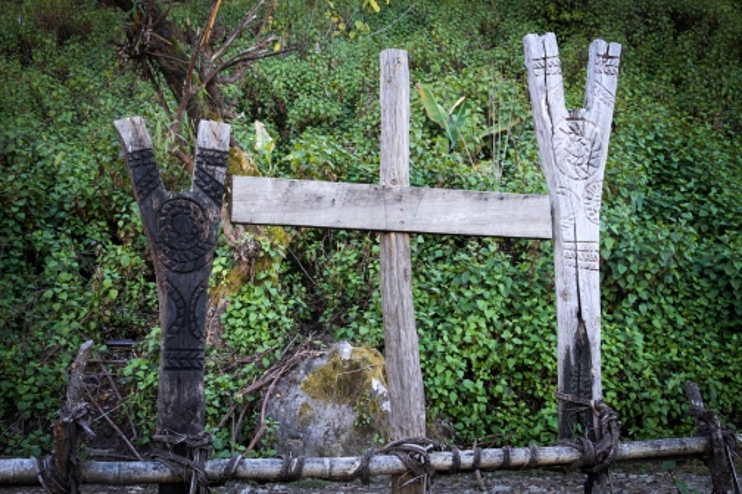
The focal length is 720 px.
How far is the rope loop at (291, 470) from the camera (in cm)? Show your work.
Opposite edges: (279, 481), (305, 458)
Real span ≈ 15.8 cm
Span in the image = √((305 - 279)² + (481 - 458)²) = 35 px
Distance = focal length · real span / span in the image = 720 · 15.8 / 35 = 325.0 cm
